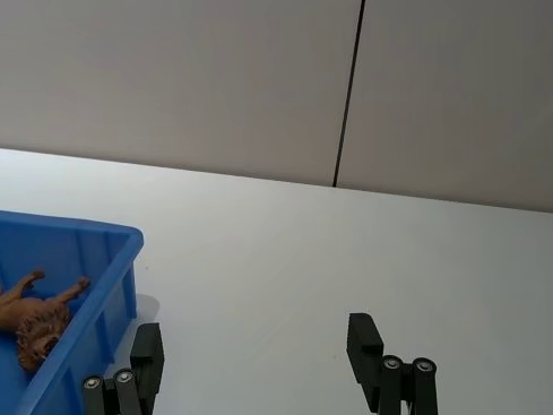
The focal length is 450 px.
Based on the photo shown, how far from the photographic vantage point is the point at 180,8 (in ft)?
1.645

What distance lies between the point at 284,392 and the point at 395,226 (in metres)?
0.261

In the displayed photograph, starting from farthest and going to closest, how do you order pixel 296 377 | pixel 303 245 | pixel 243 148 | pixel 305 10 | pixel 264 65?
pixel 243 148
pixel 264 65
pixel 305 10
pixel 303 245
pixel 296 377

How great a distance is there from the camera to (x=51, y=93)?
1.857ft

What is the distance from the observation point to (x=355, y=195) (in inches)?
22.05

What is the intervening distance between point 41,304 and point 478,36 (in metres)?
0.483

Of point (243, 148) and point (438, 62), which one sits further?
point (243, 148)

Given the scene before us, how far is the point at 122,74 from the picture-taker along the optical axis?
545 millimetres

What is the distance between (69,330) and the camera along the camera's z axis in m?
0.239

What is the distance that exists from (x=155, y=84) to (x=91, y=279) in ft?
0.959

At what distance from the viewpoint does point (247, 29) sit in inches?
19.88

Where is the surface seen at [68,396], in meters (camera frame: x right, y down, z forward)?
(-0.119, 0.108, 0.242)

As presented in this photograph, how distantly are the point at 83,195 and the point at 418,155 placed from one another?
403 millimetres

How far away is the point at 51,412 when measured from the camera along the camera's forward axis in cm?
22.2

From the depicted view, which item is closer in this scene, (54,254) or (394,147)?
(54,254)

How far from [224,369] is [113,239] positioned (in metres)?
0.126

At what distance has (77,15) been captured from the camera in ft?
1.695

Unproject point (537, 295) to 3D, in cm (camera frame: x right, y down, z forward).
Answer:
(23.8, 8.1, 42.2)

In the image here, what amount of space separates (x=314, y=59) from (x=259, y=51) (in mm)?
64

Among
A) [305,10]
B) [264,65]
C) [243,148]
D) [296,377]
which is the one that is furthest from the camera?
[243,148]

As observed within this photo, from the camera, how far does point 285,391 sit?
304mm

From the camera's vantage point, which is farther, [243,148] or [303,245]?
[243,148]

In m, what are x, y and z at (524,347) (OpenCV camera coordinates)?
(0.196, 0.111, 0.363)
